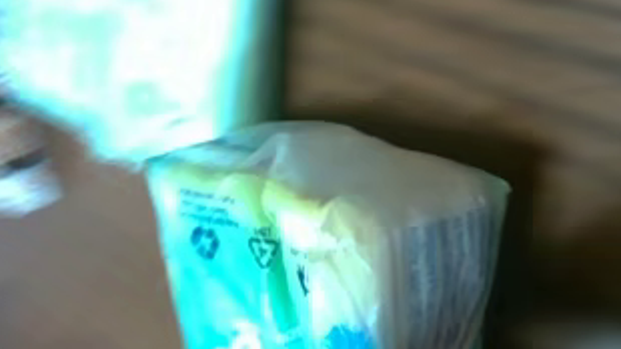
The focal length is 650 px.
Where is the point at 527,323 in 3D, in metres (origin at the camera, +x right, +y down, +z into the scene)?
(0.036, 0.025, 0.102)

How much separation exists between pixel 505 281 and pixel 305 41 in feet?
0.173

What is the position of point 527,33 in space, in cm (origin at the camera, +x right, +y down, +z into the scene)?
(3.0, -1.9, 8.7)

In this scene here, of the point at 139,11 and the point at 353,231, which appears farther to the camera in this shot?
the point at 139,11

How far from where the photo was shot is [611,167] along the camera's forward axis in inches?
3.33

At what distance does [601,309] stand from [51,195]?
156 mm

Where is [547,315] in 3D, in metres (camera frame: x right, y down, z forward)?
(0.038, 0.023, 0.099)

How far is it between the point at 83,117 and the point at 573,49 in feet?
0.303

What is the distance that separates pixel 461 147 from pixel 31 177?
12.9 centimetres

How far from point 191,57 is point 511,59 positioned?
5.0cm

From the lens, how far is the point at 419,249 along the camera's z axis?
3.15 inches

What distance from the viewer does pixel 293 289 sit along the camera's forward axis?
87 mm

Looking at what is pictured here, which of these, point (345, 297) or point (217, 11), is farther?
point (217, 11)

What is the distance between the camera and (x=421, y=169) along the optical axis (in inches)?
3.53

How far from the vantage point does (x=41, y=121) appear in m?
0.182

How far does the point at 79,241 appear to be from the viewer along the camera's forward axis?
19.5 cm

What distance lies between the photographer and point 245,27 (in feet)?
0.343

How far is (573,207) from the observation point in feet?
0.296

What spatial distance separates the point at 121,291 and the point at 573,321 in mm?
131

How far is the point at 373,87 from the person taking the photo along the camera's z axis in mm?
107

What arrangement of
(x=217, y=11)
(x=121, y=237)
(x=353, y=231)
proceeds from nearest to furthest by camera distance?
(x=353, y=231)
(x=217, y=11)
(x=121, y=237)

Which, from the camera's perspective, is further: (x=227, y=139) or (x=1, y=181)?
(x=1, y=181)

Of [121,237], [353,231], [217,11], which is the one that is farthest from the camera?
[121,237]
